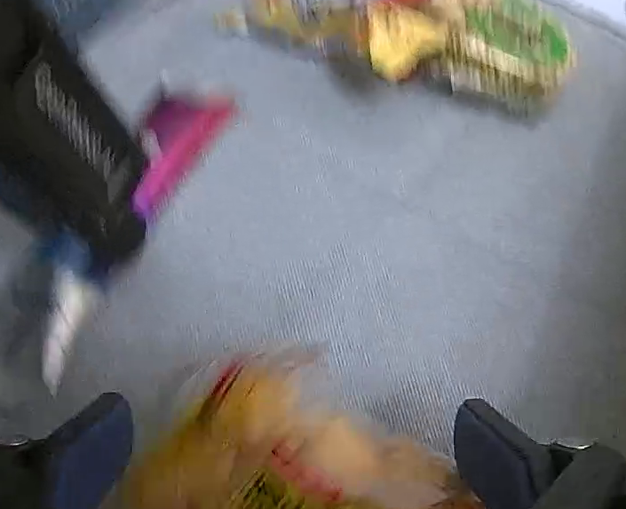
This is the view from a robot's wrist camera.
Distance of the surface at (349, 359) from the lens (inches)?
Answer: 8.3 in
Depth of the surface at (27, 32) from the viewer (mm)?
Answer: 88 mm
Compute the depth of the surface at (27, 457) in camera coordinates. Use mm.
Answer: 90 mm
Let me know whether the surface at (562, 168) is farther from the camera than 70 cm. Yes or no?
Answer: no
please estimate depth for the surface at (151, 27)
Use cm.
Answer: 31.1 cm
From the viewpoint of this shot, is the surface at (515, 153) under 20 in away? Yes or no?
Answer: yes
